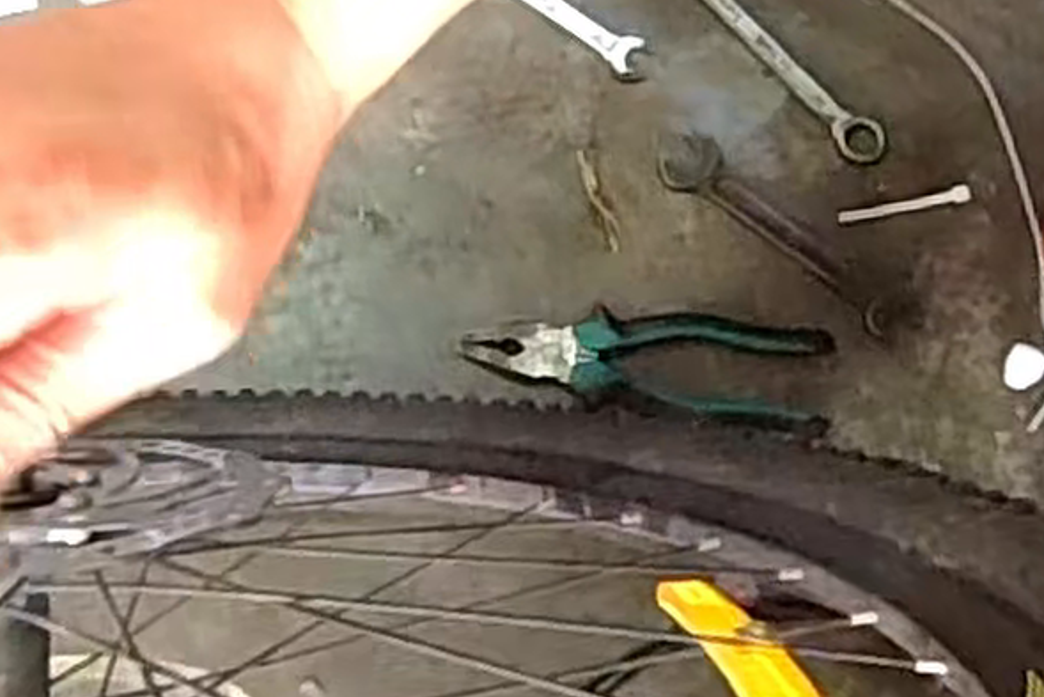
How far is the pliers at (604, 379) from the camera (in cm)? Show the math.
Edges: (498, 376), (819, 419)
Real size across the line of sight ≈ 17.3 cm
Size in the image = sqrt((819 - 498)^2 + (419 - 376)^2) = 324 px
Focal length ≈ 1320 px
Depth = focal length * real size / size in the image = 1320 * 17.3 / 324 = 70.5 cm
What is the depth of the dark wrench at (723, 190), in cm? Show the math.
Edges: (662, 140), (897, 311)
Real size across the line of sight ≈ 15.9 cm
Size in the image = sqrt((897 - 662)^2 + (311 - 140)^2) = 291 px
Depth = focal length * real size / size in the image = 1320 * 15.9 / 291 = 72.1 cm
